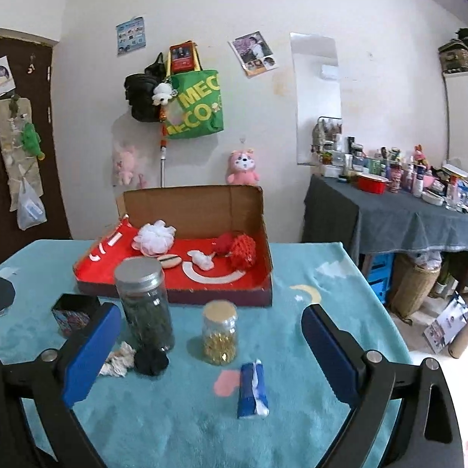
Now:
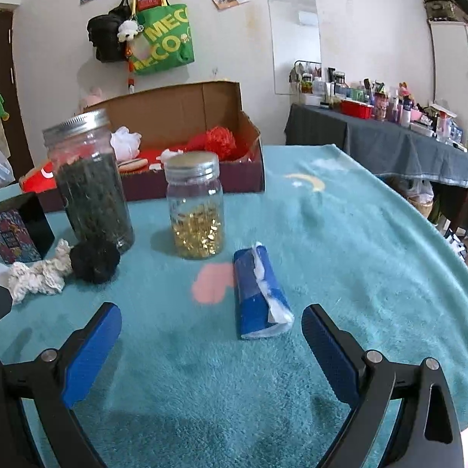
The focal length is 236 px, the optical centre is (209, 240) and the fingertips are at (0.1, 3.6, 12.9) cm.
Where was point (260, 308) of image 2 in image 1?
[251, 404]
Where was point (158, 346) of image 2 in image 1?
[191, 418]
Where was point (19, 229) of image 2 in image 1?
[85, 324]
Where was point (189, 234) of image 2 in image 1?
[213, 350]
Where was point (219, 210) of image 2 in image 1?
[234, 336]
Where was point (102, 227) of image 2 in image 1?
[156, 340]
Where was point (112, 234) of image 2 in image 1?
[163, 344]
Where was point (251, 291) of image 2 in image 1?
[248, 394]
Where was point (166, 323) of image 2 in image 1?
[197, 405]
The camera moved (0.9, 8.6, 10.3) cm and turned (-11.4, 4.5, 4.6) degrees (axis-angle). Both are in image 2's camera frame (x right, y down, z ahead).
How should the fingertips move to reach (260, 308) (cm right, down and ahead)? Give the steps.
Match in image 1: (251, 404)
Lens distortion: too large to triangulate
Estimated depth ≈ 13.2 cm
Right of the camera ≈ 3.0 cm
Down from the camera ≈ 4.0 cm
Offset = (right, down, depth) - fingertips = (3.0, 4.0, 13.2) - (0.1, 3.6, 12.9) = (2.9, 0.4, 0.3) cm
Between the fingers? maybe
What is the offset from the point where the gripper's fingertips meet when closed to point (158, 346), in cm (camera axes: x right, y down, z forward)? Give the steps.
Match in image 1: (191, 418)
Lens distortion: too large to triangulate
Estimated depth ≈ 13.0 cm
Right of the camera ≈ -3.1 cm
Down from the camera ≈ 6.4 cm
Offset = (right, down, depth) - fingertips = (-3.1, 6.4, 13.0) - (0.1, 3.6, 12.9) = (-3.2, 2.8, 0.1) cm
Between the fingers? no
